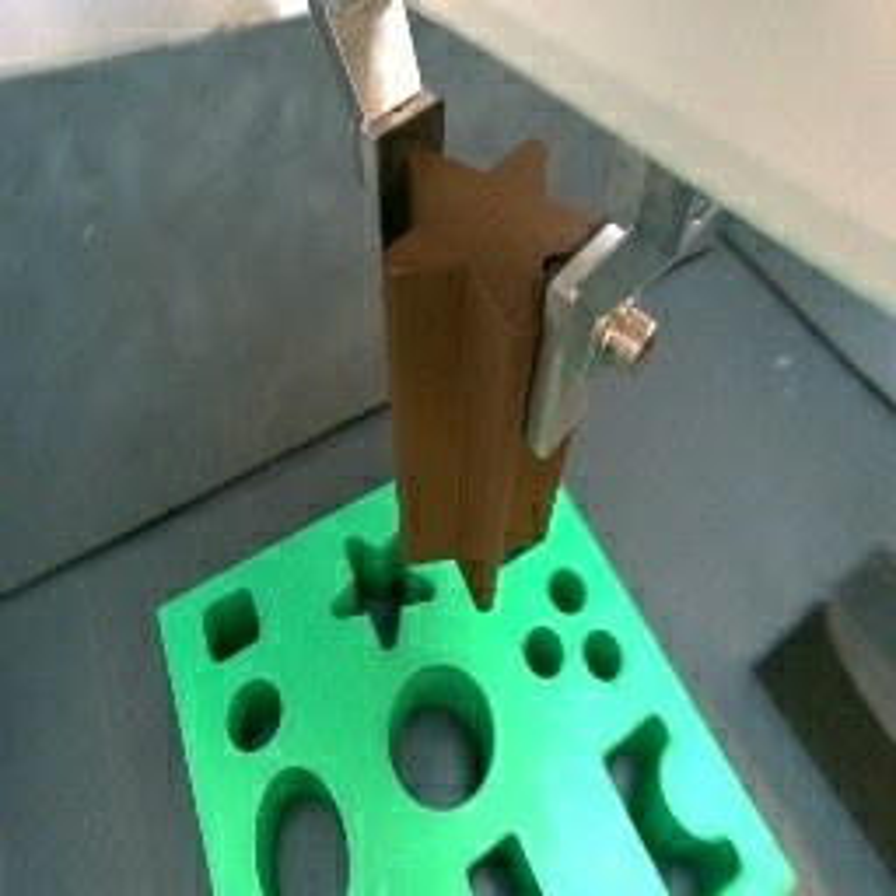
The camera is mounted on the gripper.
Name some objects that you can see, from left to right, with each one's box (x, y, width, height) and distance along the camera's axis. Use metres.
1. green shape sorter board: [161, 486, 633, 410], 0.275 m
2. dark brown block: [756, 553, 140, 322], 0.295 m

